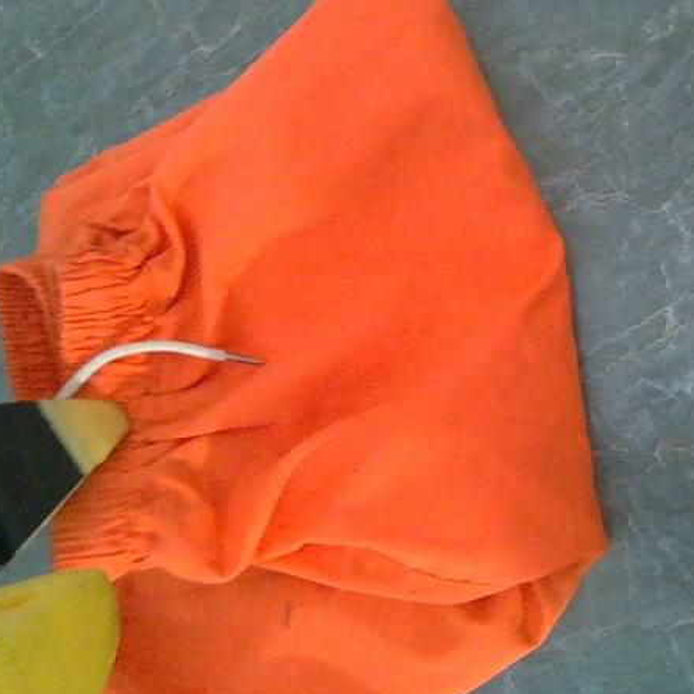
**If this photo were printed and then turned round through a half circle, which side would the white drawstring at 146,347 be on, right or left?**
right

**Would shifting the gripper to the right, as the camera sees it, shrink its sideways misalignment with the white drawstring at 146,347?**
no

